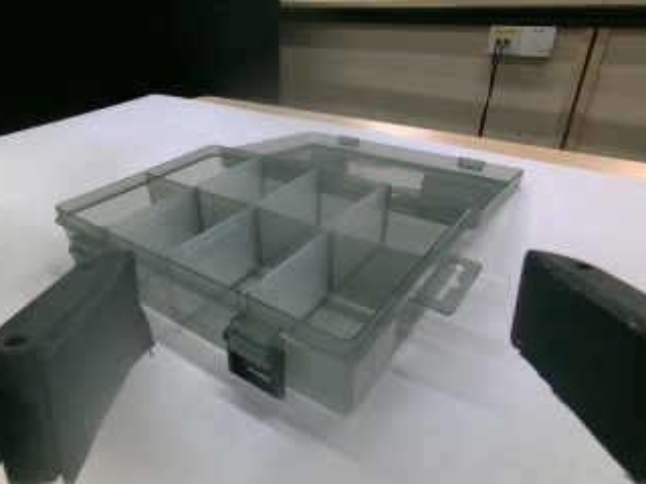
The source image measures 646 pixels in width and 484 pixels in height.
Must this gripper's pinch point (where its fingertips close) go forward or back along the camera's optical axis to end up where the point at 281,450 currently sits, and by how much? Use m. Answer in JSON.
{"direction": "forward", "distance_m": 0.047}

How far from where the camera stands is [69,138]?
1.594ft

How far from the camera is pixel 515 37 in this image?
50.77 inches

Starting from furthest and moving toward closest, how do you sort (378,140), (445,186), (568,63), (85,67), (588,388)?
1. (568,63)
2. (85,67)
3. (378,140)
4. (445,186)
5. (588,388)

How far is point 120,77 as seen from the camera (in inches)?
36.41

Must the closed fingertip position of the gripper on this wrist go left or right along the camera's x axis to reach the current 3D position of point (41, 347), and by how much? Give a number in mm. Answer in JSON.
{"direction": "left", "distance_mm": 37}

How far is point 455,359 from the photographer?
201 mm

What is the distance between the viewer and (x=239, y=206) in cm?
24.4

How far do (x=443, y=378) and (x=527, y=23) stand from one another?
1366 millimetres

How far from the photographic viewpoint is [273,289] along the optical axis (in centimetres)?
19.0

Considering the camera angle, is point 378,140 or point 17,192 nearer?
point 17,192

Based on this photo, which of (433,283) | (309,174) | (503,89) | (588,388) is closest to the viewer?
(588,388)

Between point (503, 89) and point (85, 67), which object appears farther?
point (503, 89)

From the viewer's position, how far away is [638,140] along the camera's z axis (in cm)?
129.4

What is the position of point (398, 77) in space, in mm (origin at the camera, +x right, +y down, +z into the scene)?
(255, -560, 1517)

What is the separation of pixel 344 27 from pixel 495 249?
1449 mm

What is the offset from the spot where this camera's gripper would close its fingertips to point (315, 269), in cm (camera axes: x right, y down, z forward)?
(-0.3, 0.7, 10.3)

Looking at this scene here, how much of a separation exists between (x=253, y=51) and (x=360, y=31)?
0.427 m

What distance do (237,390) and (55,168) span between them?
340mm

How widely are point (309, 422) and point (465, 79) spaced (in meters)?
1.450

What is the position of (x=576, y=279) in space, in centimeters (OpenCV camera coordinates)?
(4.7, 0.7, 8.5)

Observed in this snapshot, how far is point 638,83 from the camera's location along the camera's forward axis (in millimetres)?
1234

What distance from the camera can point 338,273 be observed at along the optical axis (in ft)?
0.744

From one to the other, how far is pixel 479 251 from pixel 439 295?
0.098m

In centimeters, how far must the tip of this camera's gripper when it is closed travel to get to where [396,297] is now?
6.9

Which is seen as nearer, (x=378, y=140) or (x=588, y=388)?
(x=588, y=388)

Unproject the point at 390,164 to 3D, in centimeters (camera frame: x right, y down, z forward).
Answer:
(5.8, -6.8, 39.1)
